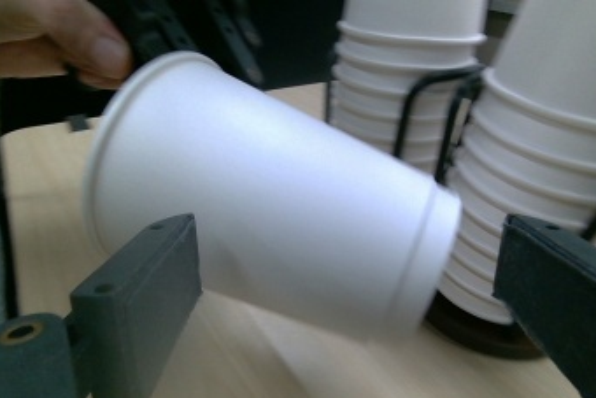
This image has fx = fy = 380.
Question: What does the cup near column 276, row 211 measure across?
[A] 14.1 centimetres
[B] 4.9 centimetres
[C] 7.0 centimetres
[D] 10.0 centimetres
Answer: [C]

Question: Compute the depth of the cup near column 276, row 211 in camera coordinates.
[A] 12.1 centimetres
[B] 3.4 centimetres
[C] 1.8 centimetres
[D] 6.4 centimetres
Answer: [A]

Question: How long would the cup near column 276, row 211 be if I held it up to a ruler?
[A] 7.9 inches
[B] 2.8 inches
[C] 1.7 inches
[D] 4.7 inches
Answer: [D]

